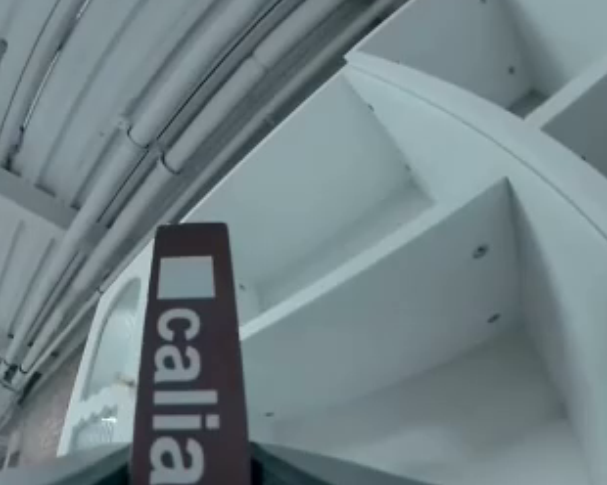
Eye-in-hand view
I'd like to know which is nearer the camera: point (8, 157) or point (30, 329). point (8, 157)
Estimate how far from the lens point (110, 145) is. approximately 1253 millimeters
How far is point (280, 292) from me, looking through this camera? approximately 613 millimeters
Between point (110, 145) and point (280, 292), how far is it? approximately 1248 millimeters
